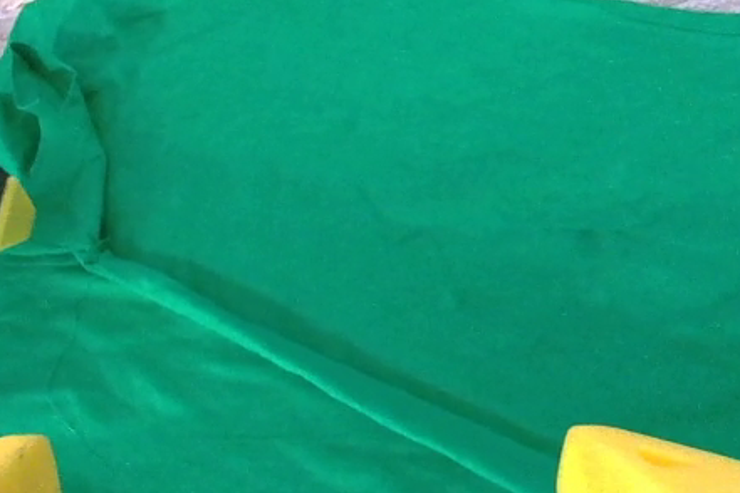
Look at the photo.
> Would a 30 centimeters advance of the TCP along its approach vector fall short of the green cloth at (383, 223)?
Nope
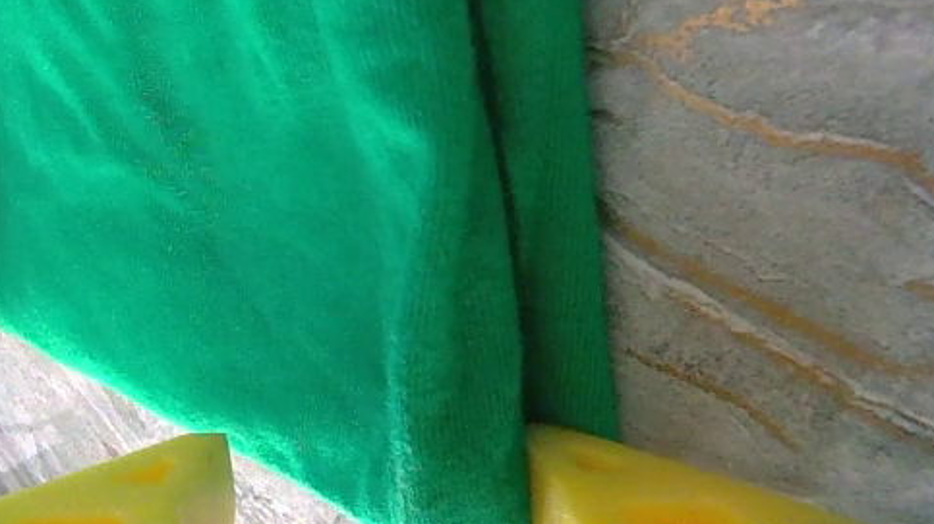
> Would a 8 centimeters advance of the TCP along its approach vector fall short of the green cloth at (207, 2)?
Nope
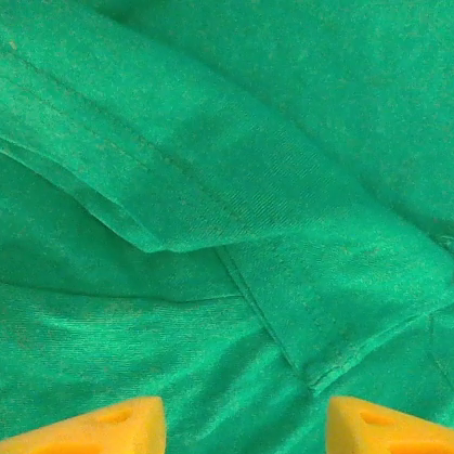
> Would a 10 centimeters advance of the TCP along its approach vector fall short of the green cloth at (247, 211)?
Nope
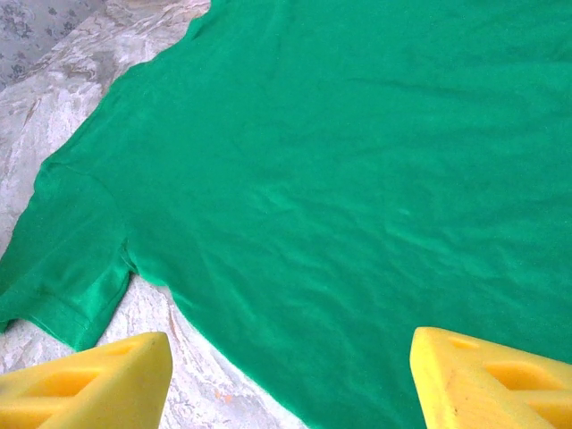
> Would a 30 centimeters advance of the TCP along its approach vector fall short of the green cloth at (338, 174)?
Nope
